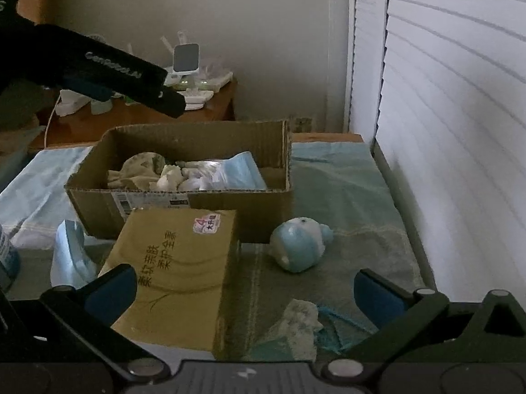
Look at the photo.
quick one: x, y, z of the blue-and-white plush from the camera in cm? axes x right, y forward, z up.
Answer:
(3.6, 27.0, -4.3)
